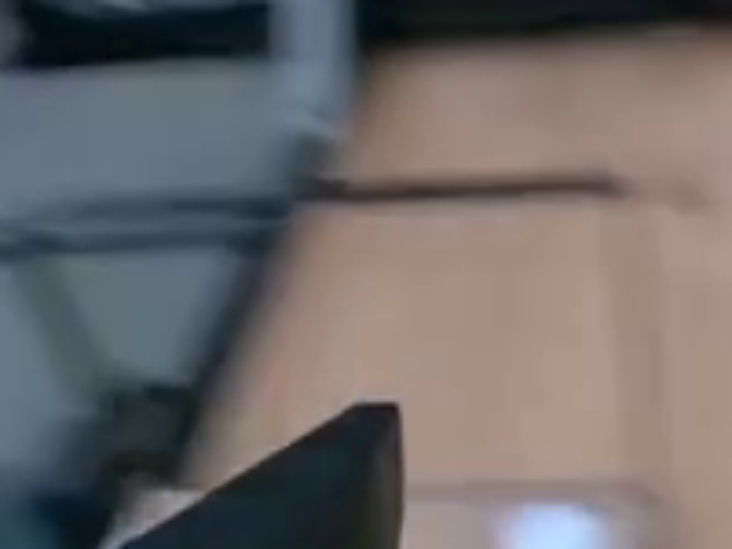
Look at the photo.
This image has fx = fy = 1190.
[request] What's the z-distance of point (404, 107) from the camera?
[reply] 792 mm or so.
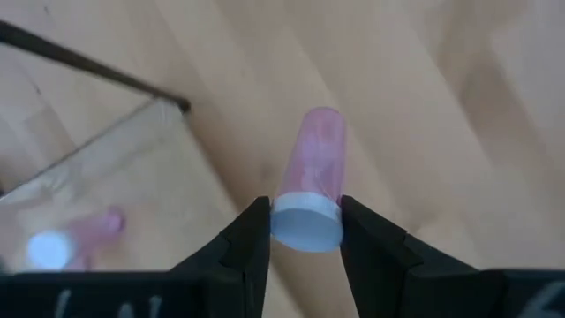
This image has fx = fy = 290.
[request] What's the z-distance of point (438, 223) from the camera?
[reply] 267 mm or so.
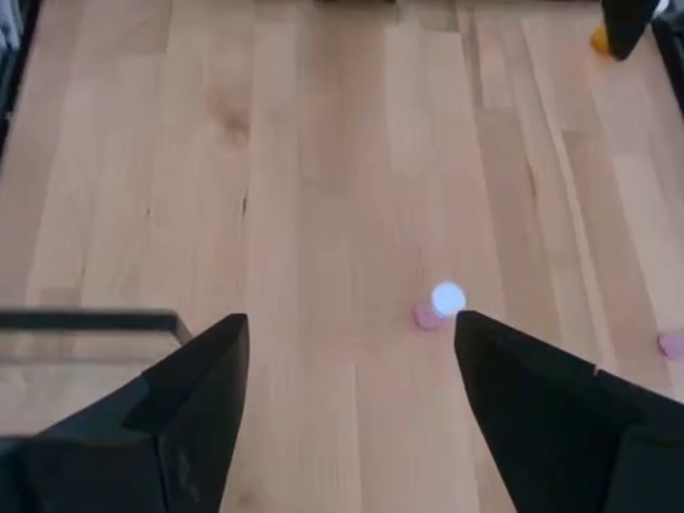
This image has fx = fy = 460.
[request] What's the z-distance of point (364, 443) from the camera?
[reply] 376 mm or so.
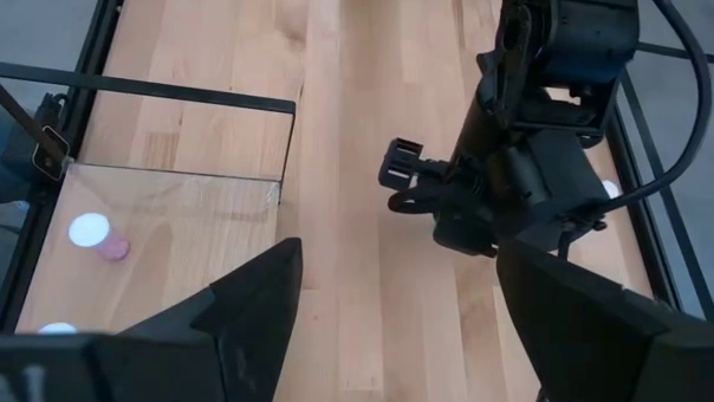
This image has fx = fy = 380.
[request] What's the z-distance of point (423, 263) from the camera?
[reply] 458 mm or so.
